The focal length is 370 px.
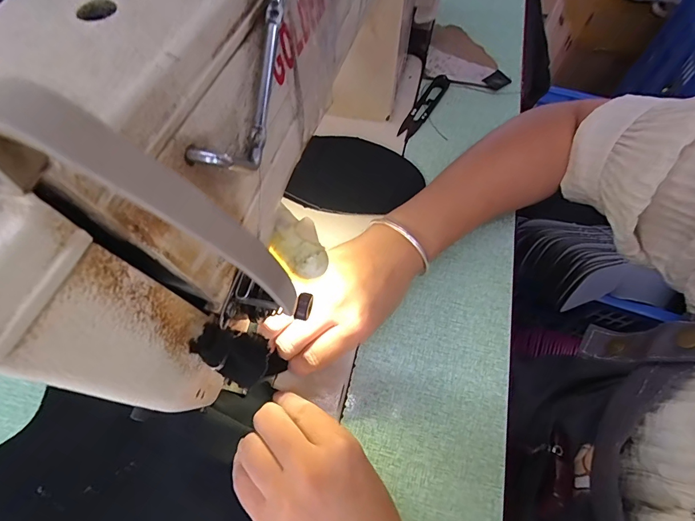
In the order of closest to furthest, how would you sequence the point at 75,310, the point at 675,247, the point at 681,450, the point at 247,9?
the point at 75,310 → the point at 247,9 → the point at 681,450 → the point at 675,247

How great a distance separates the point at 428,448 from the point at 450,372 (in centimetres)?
5.6

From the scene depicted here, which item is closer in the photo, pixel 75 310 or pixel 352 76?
pixel 75 310

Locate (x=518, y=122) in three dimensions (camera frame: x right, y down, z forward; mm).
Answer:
(144, -116, 311)

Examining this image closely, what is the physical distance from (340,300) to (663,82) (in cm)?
108.7

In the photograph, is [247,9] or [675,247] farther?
[675,247]

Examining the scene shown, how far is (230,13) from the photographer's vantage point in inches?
4.65

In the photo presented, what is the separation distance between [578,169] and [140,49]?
1.002ft

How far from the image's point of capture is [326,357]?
0.237 metres

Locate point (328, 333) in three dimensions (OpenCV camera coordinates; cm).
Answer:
(-1.2, 4.6, 23.7)

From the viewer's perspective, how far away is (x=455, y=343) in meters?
0.293

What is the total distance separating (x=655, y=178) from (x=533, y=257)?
23.4cm

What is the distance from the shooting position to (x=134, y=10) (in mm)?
108

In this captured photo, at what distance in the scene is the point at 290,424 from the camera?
21.5 centimetres

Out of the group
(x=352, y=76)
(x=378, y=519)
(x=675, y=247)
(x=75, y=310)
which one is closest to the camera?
(x=75, y=310)

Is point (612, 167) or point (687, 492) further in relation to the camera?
point (612, 167)

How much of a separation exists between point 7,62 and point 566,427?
1.509ft

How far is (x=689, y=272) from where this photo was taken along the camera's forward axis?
0.240 meters

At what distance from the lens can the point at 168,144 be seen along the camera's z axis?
4.14 inches

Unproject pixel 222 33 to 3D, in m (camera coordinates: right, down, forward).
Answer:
(-0.039, -0.072, 0.117)

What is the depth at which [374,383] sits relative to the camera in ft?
0.918

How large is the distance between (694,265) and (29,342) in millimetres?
326

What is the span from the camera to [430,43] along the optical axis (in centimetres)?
45.2
